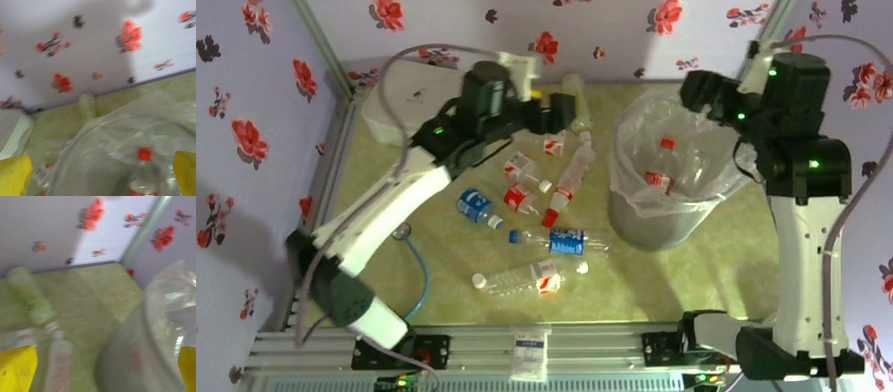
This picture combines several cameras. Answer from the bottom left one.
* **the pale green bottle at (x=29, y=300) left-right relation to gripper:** left
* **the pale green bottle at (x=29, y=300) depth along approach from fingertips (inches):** 11.8
